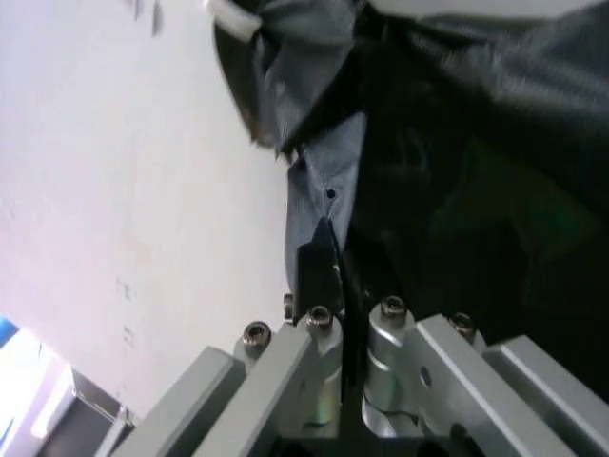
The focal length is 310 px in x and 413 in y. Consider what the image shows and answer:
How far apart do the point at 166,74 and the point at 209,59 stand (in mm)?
38

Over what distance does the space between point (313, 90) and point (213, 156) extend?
0.398 feet

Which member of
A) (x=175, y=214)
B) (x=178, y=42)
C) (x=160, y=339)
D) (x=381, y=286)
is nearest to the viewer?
(x=381, y=286)

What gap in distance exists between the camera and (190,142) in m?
0.220

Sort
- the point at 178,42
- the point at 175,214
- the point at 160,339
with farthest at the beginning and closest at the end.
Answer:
the point at 160,339
the point at 175,214
the point at 178,42

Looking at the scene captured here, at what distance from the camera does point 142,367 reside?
52.1 centimetres

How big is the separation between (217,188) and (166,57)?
7.4cm

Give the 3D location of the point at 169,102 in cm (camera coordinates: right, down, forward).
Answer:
(-9.0, -6.5, 20.8)

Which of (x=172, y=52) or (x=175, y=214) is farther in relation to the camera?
(x=175, y=214)

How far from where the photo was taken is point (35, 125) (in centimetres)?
27.7

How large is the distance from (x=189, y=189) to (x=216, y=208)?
24mm

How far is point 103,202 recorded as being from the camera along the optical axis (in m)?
0.303

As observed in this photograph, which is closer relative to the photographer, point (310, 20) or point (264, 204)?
point (310, 20)

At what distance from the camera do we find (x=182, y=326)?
37.9cm

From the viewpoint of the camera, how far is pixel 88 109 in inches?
9.51

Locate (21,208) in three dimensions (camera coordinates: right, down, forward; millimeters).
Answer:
(-344, -21, 373)

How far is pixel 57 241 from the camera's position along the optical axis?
38.5cm

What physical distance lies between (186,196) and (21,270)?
0.427m

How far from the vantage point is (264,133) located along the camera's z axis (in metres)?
0.138

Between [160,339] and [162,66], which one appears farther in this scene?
[160,339]

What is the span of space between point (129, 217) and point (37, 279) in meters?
0.318

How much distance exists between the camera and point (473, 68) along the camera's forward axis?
0.107 m

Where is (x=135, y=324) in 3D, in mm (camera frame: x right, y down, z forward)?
(-236, 98, 433)
